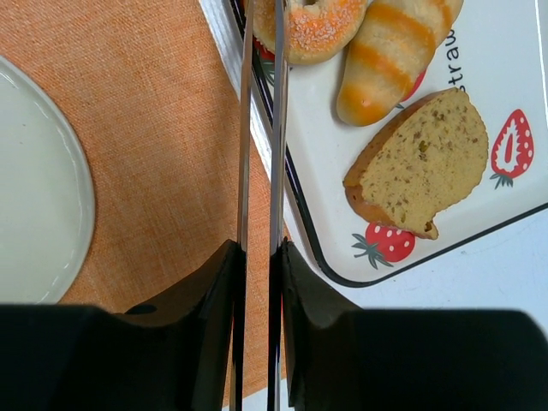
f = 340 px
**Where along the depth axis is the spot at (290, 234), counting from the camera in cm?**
26.3 cm

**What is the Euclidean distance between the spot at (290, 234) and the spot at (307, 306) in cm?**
18.6 cm

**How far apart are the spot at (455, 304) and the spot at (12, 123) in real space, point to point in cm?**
39.0 cm

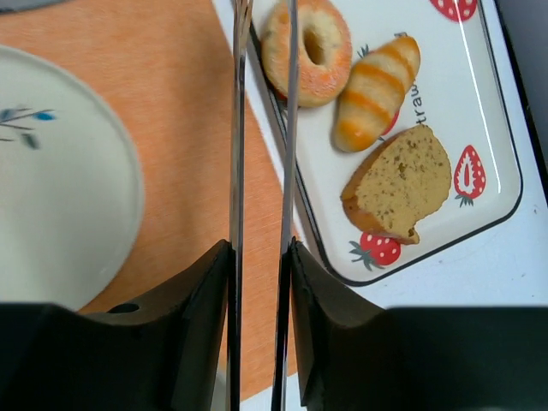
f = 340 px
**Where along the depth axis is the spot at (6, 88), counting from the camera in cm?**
23.8 cm

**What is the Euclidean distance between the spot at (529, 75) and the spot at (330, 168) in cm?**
29.2 cm

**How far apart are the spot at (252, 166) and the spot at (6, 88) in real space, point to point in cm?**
18.7 cm

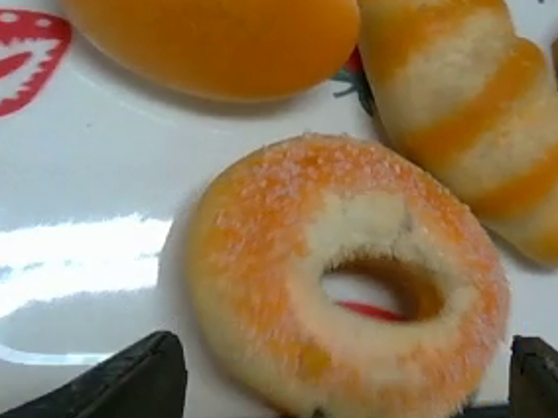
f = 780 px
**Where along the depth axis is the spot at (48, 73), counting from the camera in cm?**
22.9 cm

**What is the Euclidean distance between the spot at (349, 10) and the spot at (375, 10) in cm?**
2.8 cm

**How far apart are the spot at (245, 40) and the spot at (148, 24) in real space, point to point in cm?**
2.5 cm

